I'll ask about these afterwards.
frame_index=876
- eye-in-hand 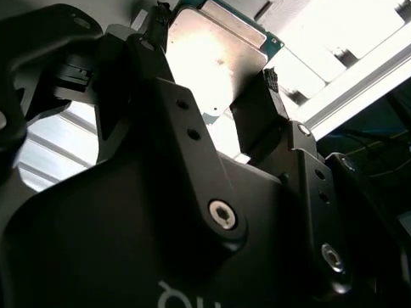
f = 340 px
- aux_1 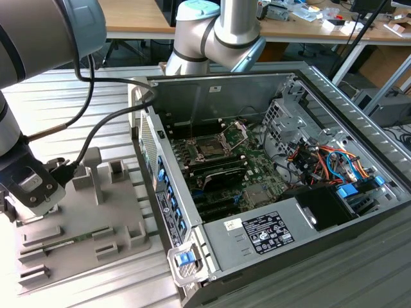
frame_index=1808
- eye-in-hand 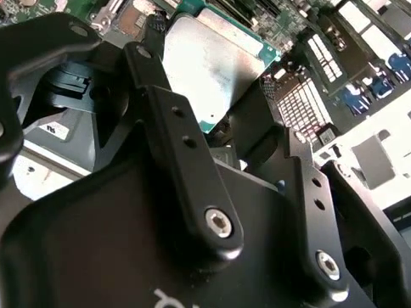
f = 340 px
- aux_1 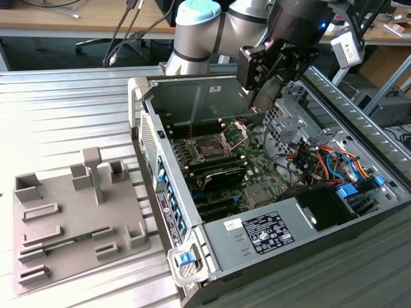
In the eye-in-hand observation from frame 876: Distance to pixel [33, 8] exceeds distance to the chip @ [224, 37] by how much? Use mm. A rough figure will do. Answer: 37 mm
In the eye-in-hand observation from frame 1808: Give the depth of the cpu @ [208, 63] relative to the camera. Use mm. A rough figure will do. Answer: 145 mm
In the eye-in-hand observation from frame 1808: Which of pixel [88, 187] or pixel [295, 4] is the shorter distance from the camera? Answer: Pixel [88, 187]
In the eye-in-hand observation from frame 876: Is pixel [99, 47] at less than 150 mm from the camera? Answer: Yes
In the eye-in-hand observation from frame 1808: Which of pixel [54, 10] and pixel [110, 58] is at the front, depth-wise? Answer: Pixel [110, 58]
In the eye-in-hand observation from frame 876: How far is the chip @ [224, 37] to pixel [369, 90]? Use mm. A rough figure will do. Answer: 135 mm
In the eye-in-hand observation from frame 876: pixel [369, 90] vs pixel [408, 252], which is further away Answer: Pixel [369, 90]
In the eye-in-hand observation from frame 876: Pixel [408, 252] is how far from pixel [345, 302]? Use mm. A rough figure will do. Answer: 32 mm
